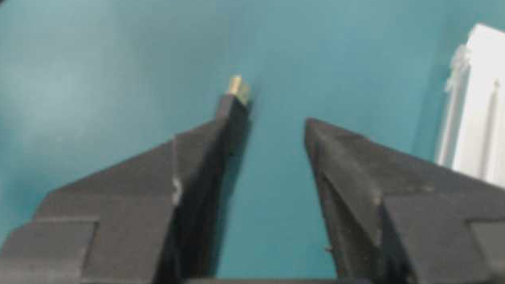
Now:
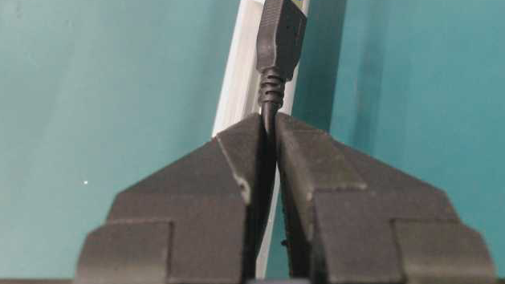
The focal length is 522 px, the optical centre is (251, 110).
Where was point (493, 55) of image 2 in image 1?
out of view
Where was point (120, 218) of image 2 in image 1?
on the gripper
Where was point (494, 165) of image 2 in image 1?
out of view
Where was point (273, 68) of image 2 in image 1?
moved
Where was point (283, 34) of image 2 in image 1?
moved
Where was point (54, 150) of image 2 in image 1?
out of view
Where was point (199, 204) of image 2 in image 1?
on the gripper
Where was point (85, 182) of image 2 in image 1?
out of view
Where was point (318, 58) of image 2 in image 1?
out of view
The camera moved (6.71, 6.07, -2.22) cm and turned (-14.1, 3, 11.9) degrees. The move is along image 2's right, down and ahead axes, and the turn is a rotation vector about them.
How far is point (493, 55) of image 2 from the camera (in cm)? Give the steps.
In image 1: out of view, so can't triangulate
Depth ≈ 26.1 cm
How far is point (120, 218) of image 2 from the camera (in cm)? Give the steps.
In image 1: it moves with the camera, so can't triangulate
Depth ≈ 7.3 cm
